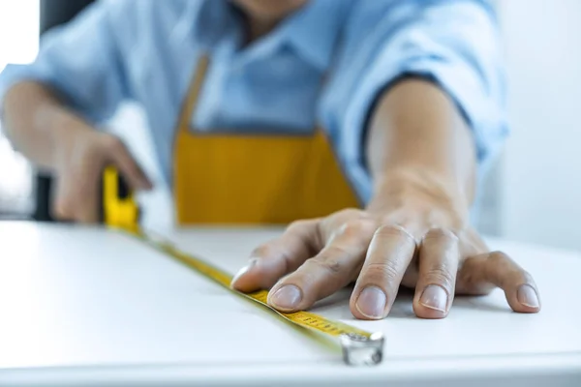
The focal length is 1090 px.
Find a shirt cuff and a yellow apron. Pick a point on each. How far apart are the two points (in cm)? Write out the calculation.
Shirt cuff: at (452, 85), depth: about 98.8 cm
Yellow apron: at (253, 173), depth: about 148.2 cm
Difference across the image: about 20.9 cm
Depth difference = 148.2 - 98.8 = 49.4 cm
Total distance = sqrt(difference across the image^2 + depth difference^2) = sqrt(20.9^2 + 49.4^2) = 53.6 cm
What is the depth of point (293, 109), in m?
1.509
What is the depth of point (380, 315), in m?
0.658
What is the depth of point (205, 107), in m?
1.509
